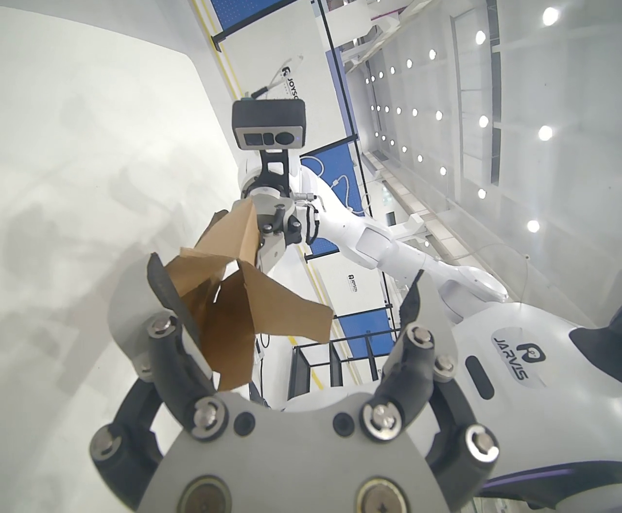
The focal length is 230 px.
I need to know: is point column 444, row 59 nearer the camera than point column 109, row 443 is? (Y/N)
N
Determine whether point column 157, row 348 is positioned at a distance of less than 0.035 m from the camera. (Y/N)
N
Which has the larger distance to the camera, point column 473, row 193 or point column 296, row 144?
Point column 473, row 193
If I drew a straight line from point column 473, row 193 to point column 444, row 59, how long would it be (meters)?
2.581 m
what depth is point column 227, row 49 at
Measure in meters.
2.349 m
